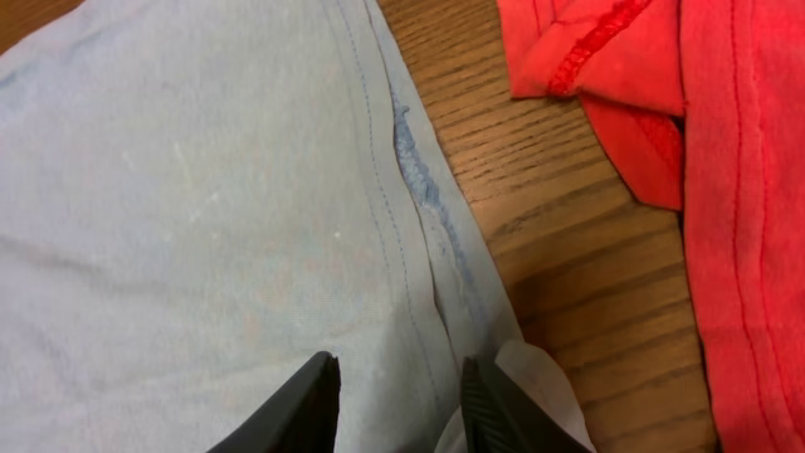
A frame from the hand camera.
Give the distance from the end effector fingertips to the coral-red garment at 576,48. 10.8 cm.
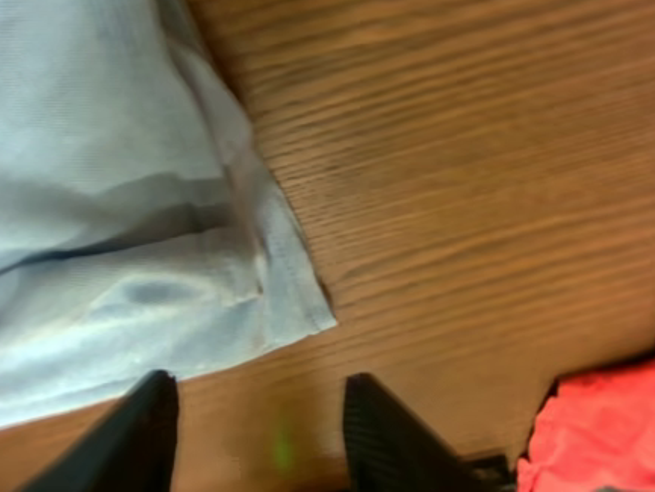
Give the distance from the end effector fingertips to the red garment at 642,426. 33.3 cm.
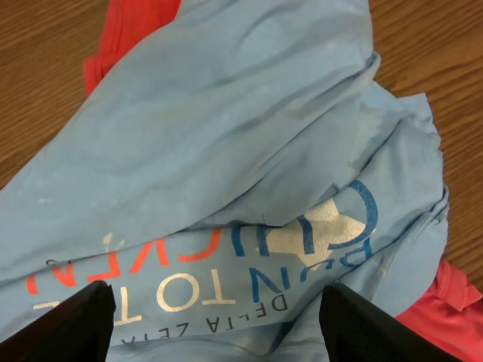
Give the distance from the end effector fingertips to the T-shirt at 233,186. 16.7 cm.
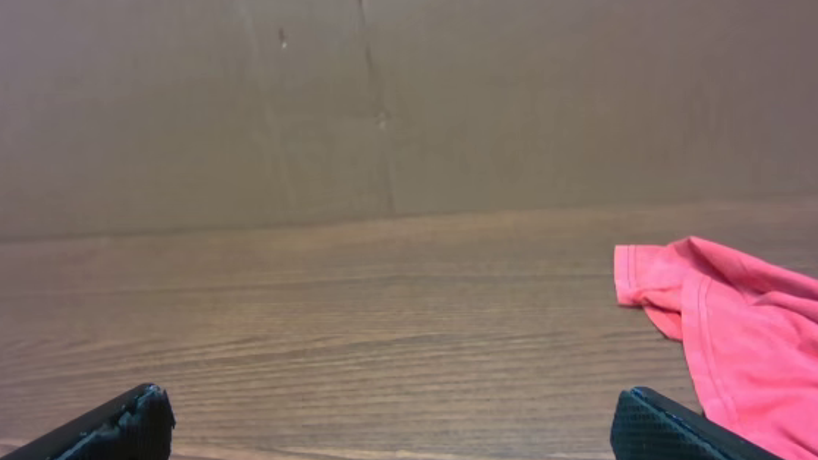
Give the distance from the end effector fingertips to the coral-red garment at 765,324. 36.3 cm.
